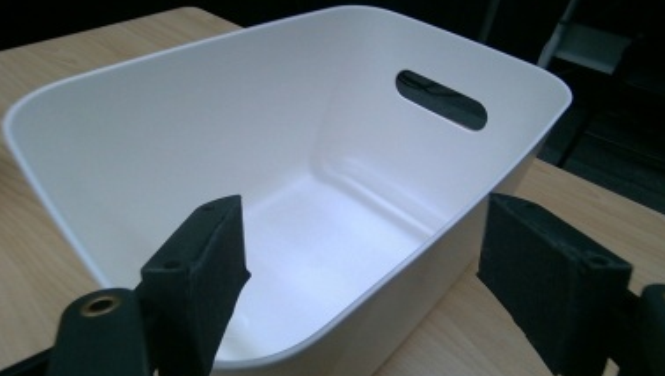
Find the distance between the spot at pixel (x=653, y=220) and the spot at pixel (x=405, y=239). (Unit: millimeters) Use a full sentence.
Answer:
The distance separating the spot at pixel (x=653, y=220) and the spot at pixel (x=405, y=239) is roughly 247 millimeters.
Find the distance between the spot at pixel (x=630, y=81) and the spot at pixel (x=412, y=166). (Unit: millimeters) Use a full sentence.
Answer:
The distance separating the spot at pixel (x=630, y=81) and the spot at pixel (x=412, y=166) is roughly 1230 millimeters.
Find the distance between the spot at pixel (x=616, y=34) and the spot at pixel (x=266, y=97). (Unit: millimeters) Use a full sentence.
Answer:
The distance separating the spot at pixel (x=616, y=34) and the spot at pixel (x=266, y=97) is roughly 1798 millimeters.
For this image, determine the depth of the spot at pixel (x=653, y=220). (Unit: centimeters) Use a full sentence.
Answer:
In this image, the depth of the spot at pixel (x=653, y=220) is roughly 36.0 centimeters.
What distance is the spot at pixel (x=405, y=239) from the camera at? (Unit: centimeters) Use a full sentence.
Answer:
Along the camera's viewing axis, the spot at pixel (x=405, y=239) is 31.7 centimeters out.
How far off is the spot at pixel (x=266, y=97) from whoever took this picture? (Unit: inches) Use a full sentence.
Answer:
Seen from the camera, the spot at pixel (x=266, y=97) lies at a depth of 11.9 inches.
